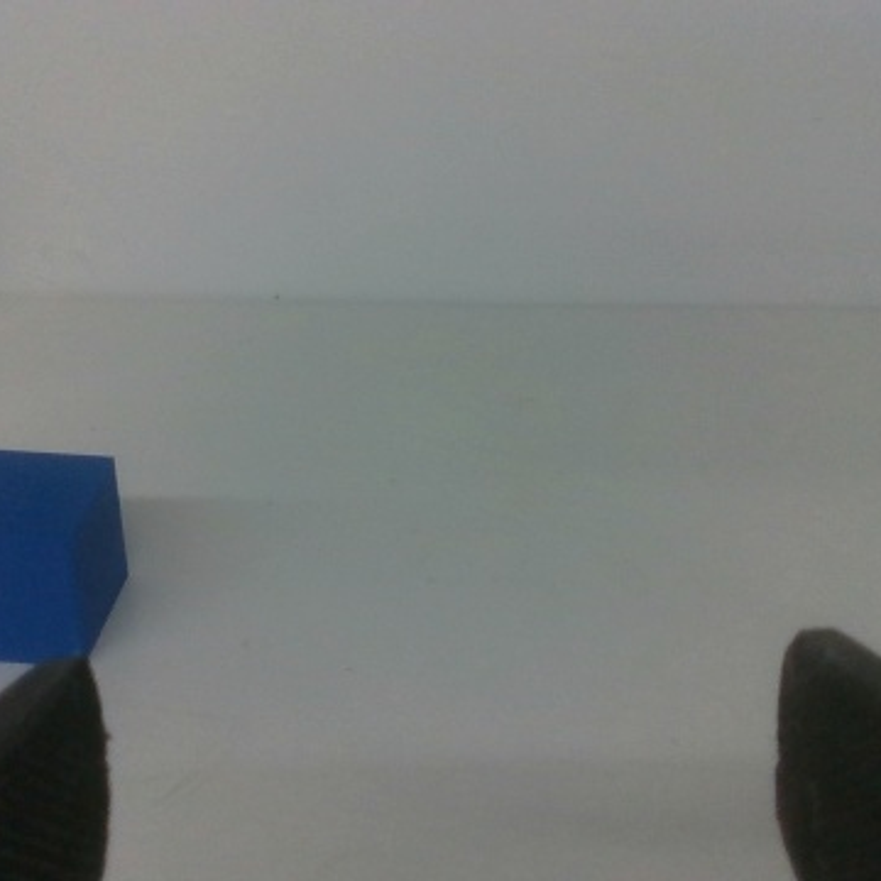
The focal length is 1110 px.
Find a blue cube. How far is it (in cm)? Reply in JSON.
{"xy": [15, 524], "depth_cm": 34.5}
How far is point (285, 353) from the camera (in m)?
0.58
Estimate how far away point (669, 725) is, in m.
0.34
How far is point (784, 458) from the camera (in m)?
0.49
